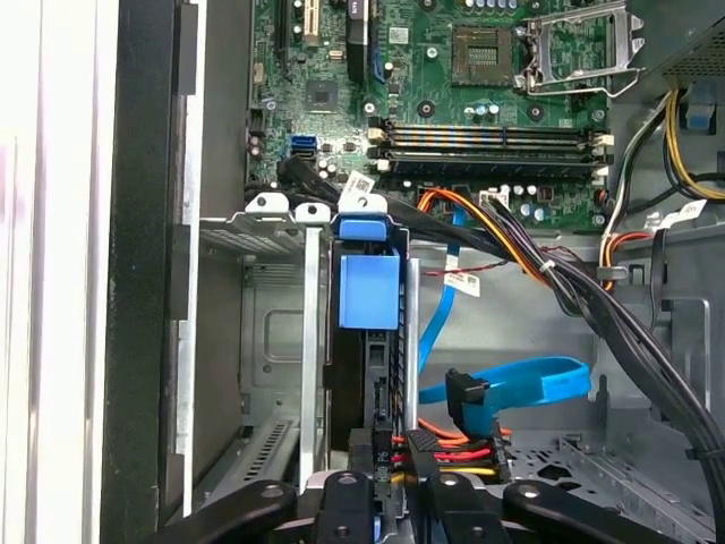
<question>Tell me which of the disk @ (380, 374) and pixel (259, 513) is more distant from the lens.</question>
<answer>The disk @ (380, 374) is the more distant one.</answer>
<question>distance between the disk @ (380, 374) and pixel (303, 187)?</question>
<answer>Best guess: 13.1 cm.</answer>
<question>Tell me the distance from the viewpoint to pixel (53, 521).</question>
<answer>Depth: 31.4 cm.</answer>
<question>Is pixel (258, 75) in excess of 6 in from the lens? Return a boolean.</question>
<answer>True</answer>
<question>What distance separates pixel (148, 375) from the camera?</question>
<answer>It's 14.3 cm away.</answer>
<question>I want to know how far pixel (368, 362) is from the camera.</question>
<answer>16.4 cm.</answer>
